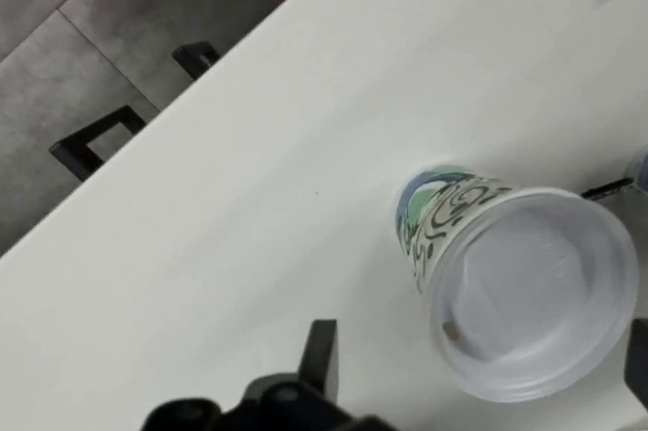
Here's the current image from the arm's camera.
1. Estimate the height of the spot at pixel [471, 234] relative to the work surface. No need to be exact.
12 centimeters
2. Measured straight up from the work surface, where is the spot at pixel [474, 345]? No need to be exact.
12 centimeters
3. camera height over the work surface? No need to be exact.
30 centimeters
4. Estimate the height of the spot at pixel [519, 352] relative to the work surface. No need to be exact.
12 centimeters
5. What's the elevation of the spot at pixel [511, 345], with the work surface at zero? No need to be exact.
12 centimeters
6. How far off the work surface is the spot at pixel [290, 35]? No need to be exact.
0 centimeters
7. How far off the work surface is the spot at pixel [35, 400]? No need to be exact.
0 centimeters
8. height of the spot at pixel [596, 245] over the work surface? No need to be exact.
12 centimeters
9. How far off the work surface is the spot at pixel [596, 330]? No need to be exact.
12 centimeters
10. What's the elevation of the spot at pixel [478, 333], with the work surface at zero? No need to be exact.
11 centimeters
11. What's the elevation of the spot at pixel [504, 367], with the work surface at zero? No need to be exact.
12 centimeters
